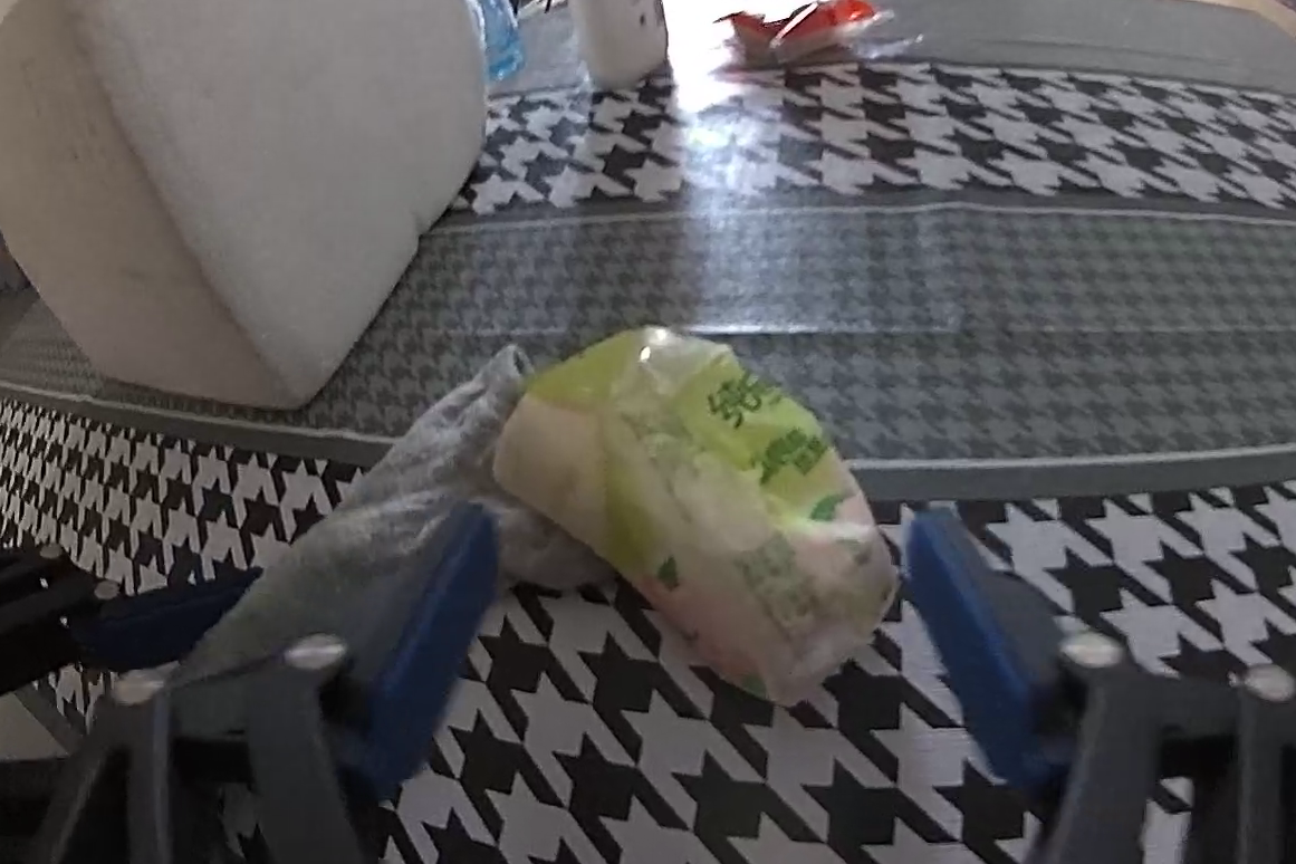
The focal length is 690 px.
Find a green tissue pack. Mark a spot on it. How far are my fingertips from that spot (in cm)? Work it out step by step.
Where the fingertips would meet: pixel (707, 522), depth ≈ 12.9 cm
Green tissue pack: pixel (701, 501), depth ≈ 11.9 cm
Forward = object depth - fingertip depth = 11.9 - 12.9 = -1.0 cm
Right of the fingertips ≈ -0.1 cm
Down from the fingertips ≈ -0.7 cm
Distance = √(forward² + right² + down²) = √((-1.0)² + (-0.1)² + (-0.7)²) = 1.2 cm
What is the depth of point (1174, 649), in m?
0.106
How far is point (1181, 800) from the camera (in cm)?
8.3
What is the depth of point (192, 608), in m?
0.118
